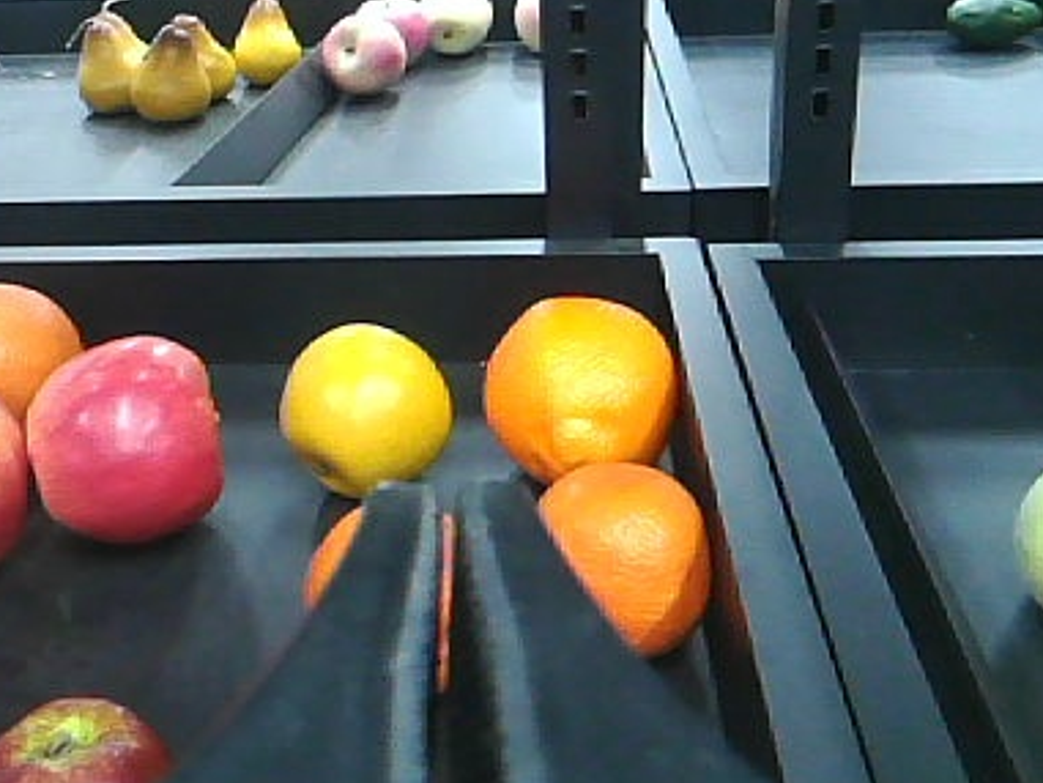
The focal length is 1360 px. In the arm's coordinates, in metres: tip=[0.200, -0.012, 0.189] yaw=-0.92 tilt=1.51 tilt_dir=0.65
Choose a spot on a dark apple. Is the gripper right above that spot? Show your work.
Dark apple: at (80, 759)
Where the gripper would land: below the picture
Gap right in the picture ≈ -0.103 m
Gap up in the picture ≈ 0.203 m
Picture right, in the arm's axes = (cos(yaw), sin(yaw)) = (cos(-0.92), sin(-0.92)) = (0.606, -0.796)
Picture up, in the arm's axes = (-sin(yaw), cos(yaw)) = (0.796, 0.606)
Move = gap right * picture right + gap up * picture up = -0.103 * (0.606, -0.796) + 0.203 * (0.796, 0.606) = (0.099, 0.205) m
New position = tip + move = (0.200, -0.012) + (0.099, 0.205) = (0.299, 0.193) m
Length of the move = sqrt(0.099^2 + 0.205^2) = 0.228 m
Lined up (within 0.02 m)? 0.228 >= 0.02, so no
